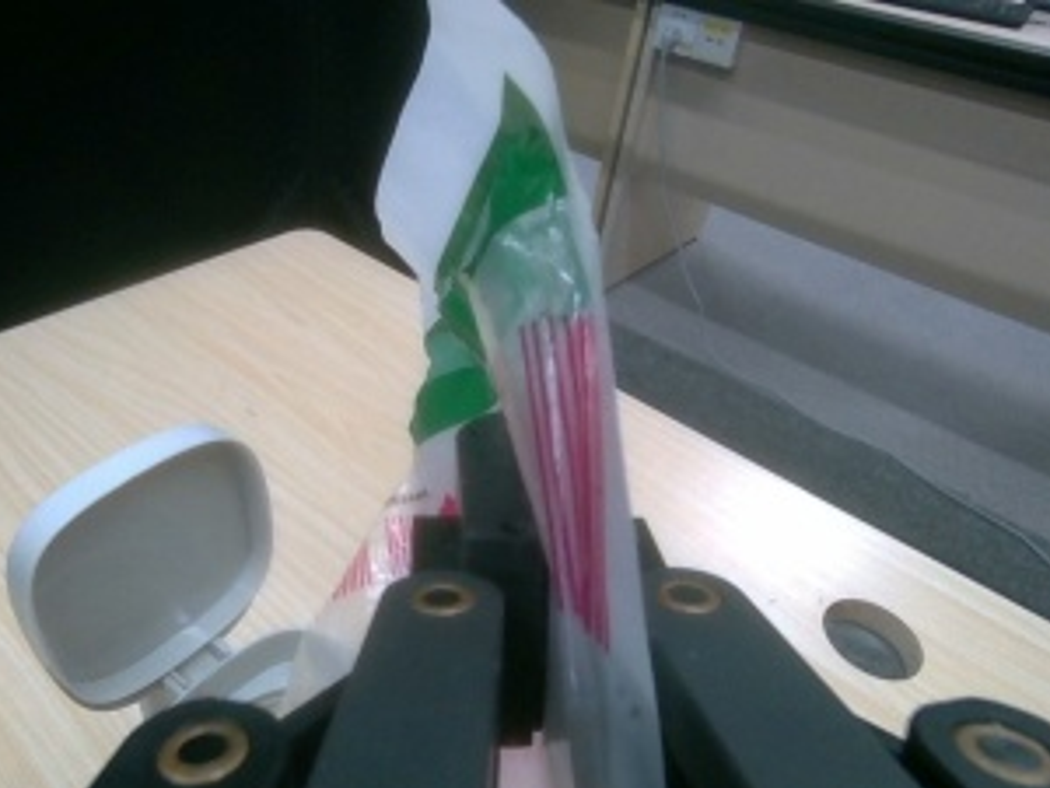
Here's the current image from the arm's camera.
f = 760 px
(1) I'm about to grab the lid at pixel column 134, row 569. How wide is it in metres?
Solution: Something like 0.074 m.
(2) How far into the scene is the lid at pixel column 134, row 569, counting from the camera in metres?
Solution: I'd say 0.211 m.
